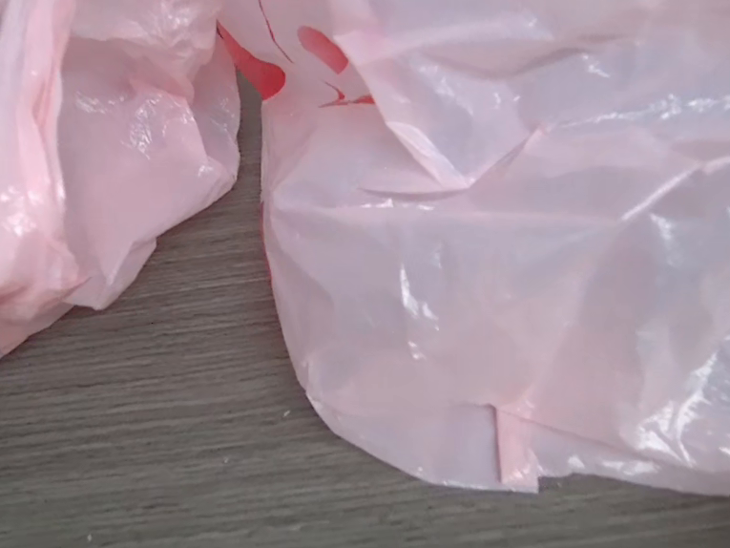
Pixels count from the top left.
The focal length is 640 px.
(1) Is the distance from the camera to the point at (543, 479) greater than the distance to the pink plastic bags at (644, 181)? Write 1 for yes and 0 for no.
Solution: 1
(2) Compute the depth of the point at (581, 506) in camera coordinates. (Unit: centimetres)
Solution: It's about 17.9 centimetres away.
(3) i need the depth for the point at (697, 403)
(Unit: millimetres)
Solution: That's 165 millimetres.
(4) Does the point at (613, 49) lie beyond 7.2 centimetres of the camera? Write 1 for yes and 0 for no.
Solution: 1
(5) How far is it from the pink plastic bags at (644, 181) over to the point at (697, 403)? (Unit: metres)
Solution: About 0.055 metres.
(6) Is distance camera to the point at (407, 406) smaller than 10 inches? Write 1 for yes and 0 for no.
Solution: 1
